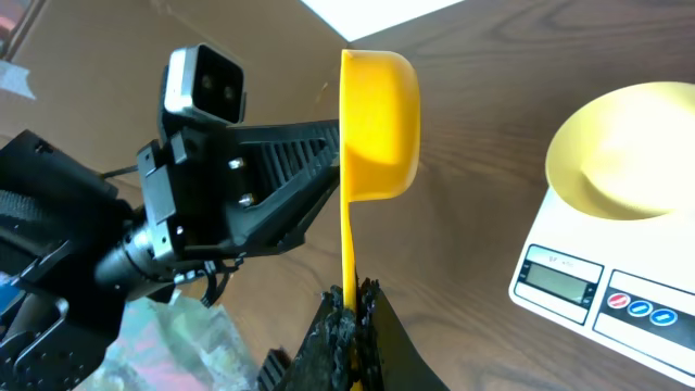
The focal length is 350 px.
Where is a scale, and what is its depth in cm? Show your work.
Position in the image: (604, 278)
Edges: (602, 97), (602, 343)
Size in the image = 343 - 97 = 246 px
Physical size ≈ 20.6 cm
Distance from the camera = focal length * physical size / size in the image = 350 * 20.6 / 246 = 29.3 cm
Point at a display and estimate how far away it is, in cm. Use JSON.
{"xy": [560, 284], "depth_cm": 32.3}
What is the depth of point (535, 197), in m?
0.396
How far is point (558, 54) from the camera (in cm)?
45.2
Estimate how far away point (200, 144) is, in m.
0.189
